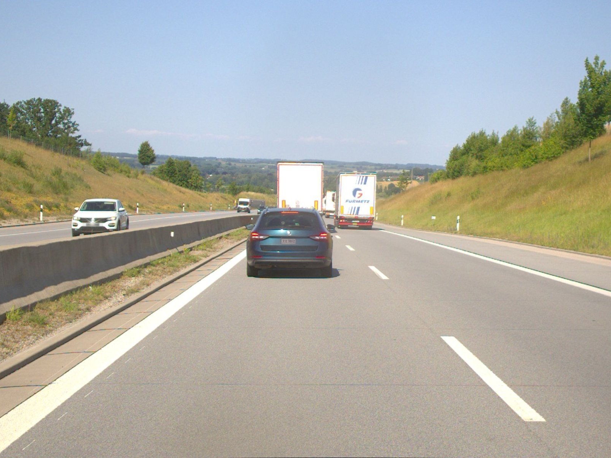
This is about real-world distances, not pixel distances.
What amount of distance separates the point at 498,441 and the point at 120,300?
12349 mm

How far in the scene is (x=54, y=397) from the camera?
33.6ft

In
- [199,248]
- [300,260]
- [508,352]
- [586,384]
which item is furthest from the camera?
[199,248]

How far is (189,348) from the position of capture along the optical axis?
1377 cm

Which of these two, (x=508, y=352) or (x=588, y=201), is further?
(x=588, y=201)

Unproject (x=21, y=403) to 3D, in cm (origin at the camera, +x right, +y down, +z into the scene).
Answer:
(-218, 134, 1009)

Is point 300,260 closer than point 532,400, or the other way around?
point 532,400

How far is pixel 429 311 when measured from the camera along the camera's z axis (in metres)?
18.6

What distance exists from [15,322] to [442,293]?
9245mm

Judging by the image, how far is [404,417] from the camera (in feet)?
30.9

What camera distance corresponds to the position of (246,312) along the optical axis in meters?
18.2

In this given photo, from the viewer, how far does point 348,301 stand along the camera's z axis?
20579 millimetres

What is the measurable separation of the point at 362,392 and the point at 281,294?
448 inches

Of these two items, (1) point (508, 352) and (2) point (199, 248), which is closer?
(1) point (508, 352)

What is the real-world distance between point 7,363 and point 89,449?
14.5ft

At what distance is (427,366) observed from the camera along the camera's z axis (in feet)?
40.7

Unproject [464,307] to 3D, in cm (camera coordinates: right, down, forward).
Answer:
(235, 115, 1934)

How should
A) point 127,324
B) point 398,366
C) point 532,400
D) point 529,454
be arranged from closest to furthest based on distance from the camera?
point 529,454, point 532,400, point 398,366, point 127,324

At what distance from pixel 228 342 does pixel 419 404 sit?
15.2 ft

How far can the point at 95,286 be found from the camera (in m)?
21.0

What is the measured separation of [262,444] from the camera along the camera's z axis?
835 cm

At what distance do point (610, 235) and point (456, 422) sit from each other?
39767mm

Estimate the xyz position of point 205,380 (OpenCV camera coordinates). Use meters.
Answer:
(-0.86, 1.29, 11.24)
